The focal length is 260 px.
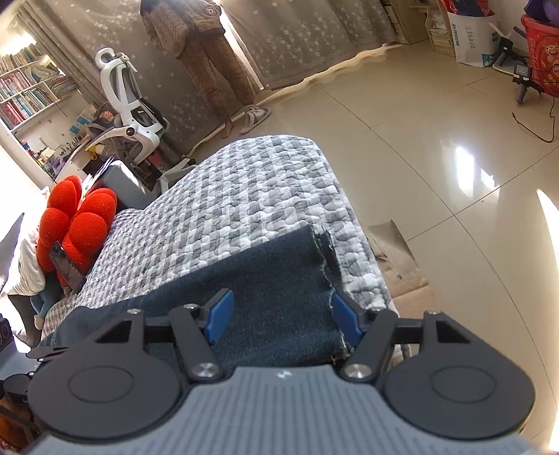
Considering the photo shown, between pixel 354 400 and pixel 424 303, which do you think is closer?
pixel 354 400

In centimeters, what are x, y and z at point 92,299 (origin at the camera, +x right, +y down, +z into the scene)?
(-43.9, 15.5, 46.7)

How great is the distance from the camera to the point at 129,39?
1313 millimetres

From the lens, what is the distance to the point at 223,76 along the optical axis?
1.68 meters

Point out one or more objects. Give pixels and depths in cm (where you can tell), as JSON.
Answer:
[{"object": "white office chair", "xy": [129, 102], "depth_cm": 119.8}, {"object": "red flower-shaped plush cushion", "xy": [77, 224], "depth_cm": 61.4}, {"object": "garment", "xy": [328, 259]}, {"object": "dark phone", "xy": [68, 270], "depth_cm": 57.4}]

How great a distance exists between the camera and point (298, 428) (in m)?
0.04

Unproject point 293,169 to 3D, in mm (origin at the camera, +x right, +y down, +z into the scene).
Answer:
(16, -92, 373)

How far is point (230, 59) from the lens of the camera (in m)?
1.56

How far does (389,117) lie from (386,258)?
3.353 ft

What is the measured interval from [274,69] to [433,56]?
1.20m

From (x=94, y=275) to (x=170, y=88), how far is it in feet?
5.75

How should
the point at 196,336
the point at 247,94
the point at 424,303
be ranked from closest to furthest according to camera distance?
the point at 196,336 < the point at 424,303 < the point at 247,94

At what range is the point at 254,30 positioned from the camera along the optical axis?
1.49m

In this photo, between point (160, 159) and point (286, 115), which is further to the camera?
point (160, 159)

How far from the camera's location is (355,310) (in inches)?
3.80

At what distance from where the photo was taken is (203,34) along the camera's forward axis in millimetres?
1331

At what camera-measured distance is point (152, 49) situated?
143.4 cm

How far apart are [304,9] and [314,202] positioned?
1.95m
